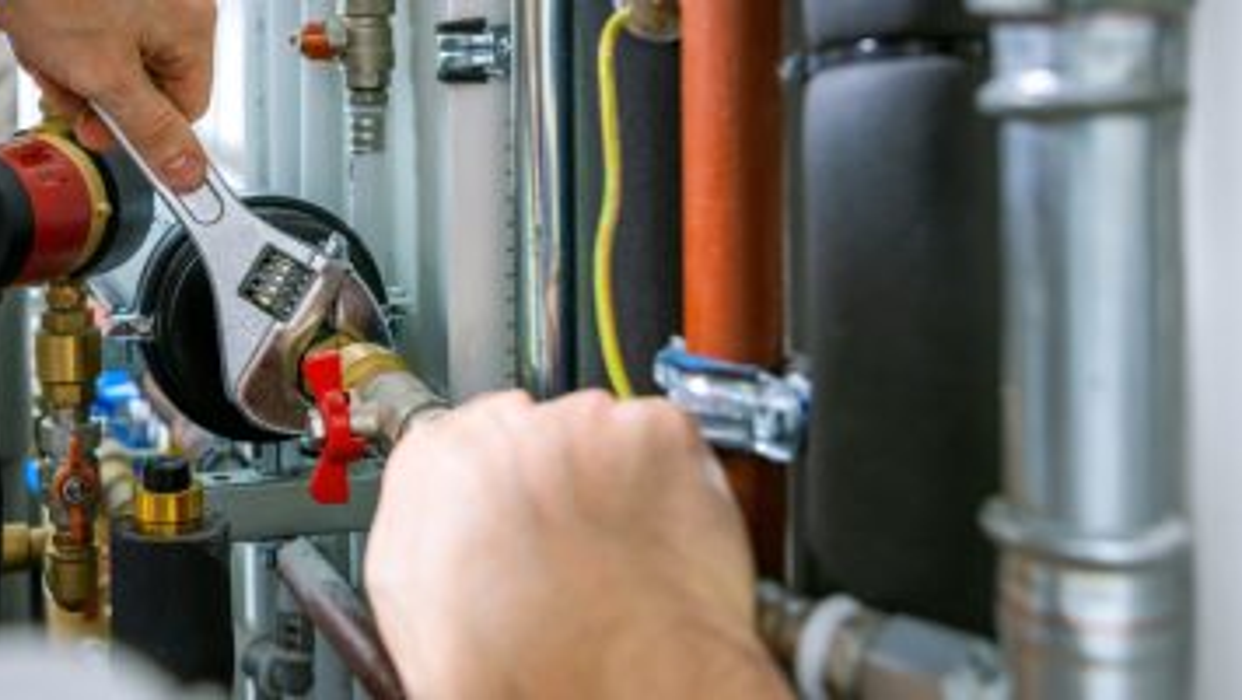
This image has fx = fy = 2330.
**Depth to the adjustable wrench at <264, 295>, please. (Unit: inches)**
40.2 in

